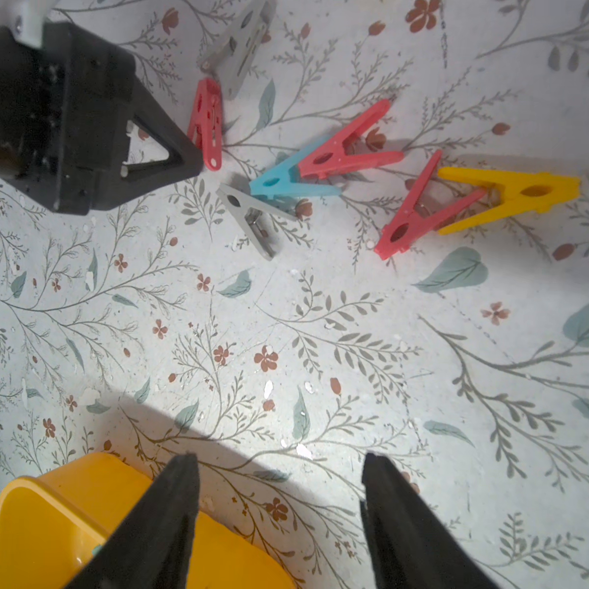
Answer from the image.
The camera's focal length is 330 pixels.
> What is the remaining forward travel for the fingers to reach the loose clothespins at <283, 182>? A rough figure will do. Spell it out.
fourteen centimetres
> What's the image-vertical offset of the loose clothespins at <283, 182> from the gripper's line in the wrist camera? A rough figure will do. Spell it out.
five centimetres up
